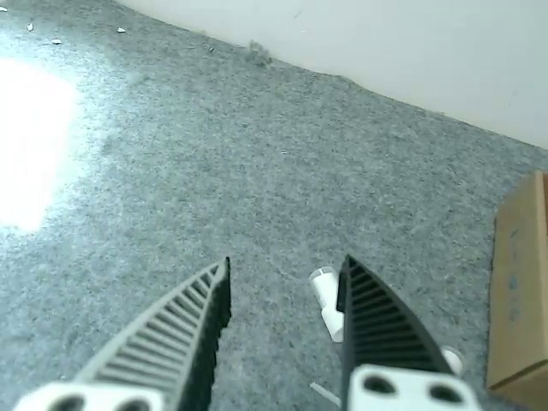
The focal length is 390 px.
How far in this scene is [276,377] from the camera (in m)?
0.222

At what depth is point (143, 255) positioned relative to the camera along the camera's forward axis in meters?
0.247

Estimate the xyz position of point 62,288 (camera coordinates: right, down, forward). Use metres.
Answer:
(-0.119, 0.050, 0.228)

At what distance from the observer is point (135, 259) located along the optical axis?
9.63 inches

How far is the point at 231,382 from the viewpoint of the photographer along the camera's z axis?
0.217m

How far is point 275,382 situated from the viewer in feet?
0.724

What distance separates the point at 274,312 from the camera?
9.46 inches

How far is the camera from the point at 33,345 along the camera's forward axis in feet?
0.691

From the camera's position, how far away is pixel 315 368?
228 mm

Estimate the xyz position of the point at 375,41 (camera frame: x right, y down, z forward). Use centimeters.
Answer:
(10.7, -16.0, 38.7)

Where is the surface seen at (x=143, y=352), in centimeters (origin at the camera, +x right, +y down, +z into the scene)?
(-2.7, 3.2, 8.5)

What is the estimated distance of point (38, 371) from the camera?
0.204 m
